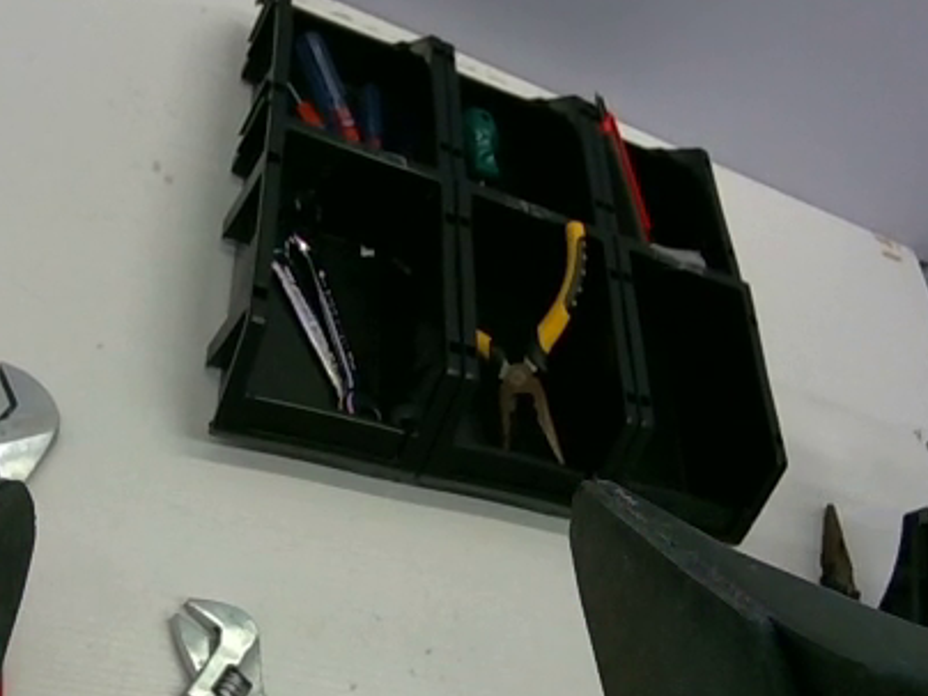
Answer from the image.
Should someone push the wrench at pixel x=214, y=635 leftward, as the camera sees it, to bring it within the gripper's reach?

no

From the camera's view, which of right or left makes the statement 'the pliers at pixel x=520, y=377 lies to the ___ of the wrench at pixel x=214, y=635' untrue?

left

